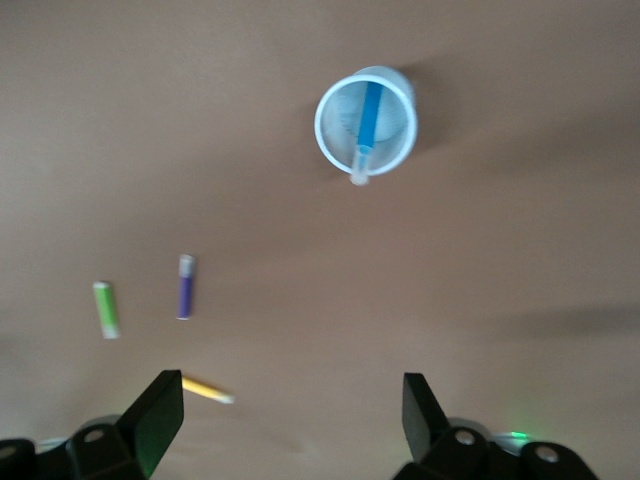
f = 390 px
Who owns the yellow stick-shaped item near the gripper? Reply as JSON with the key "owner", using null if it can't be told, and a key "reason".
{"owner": null, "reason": "The photo can't show who owns it."}
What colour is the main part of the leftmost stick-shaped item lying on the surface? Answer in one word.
Green
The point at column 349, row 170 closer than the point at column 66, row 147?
yes
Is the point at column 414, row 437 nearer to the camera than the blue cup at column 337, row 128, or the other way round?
the point at column 414, row 437
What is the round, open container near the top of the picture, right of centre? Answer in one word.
Cup
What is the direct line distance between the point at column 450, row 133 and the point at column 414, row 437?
35.9 cm
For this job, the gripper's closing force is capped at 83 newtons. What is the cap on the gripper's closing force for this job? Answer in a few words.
83 newtons
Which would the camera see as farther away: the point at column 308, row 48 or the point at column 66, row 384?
the point at column 66, row 384
